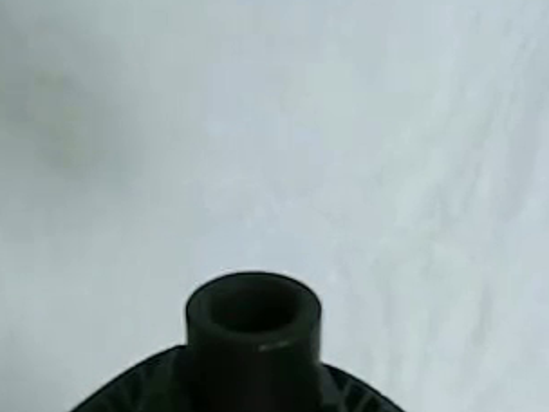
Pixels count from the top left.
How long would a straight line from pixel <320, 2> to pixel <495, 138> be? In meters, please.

Somewhere around 0.052 meters.

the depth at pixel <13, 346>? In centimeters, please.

Roughly 18.8 centimeters from the viewpoint.

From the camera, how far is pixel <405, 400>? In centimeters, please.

19.7 centimeters or so.

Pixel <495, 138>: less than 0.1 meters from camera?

no

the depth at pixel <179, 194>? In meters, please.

About 0.189 meters.

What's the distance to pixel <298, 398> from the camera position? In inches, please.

Maybe 4.7 inches.

